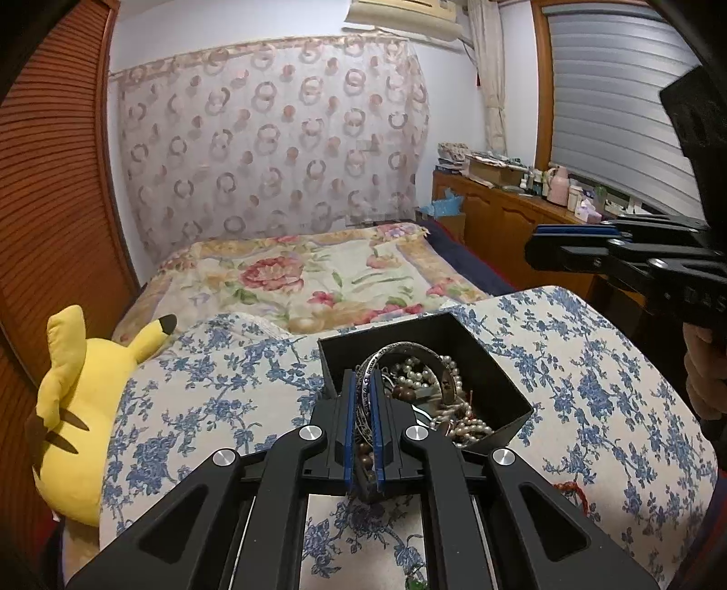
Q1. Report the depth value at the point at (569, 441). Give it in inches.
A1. The point at (569, 441) sits about 7.4 in away.

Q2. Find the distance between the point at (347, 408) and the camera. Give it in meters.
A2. Looks like 0.093 m.

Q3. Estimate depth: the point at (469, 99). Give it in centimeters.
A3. 173.4 cm, roughly.

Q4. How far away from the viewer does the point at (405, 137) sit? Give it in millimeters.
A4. That's 1812 mm.

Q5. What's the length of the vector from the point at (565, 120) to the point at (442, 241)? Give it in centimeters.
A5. About 135.7 cm, straight-line.

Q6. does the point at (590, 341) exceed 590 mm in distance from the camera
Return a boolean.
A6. false

